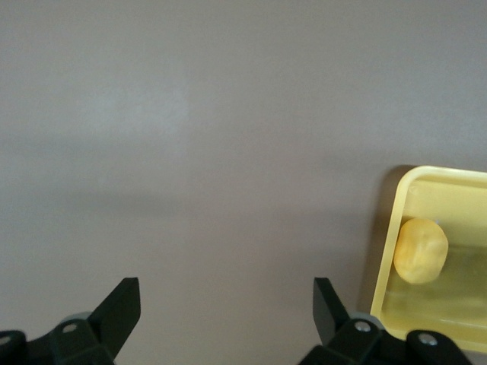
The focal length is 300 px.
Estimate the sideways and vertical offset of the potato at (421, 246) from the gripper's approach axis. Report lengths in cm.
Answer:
25 centimeters to the right, 4 centimeters down.
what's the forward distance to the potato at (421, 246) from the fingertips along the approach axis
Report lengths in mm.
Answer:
Roughly 238 millimeters.
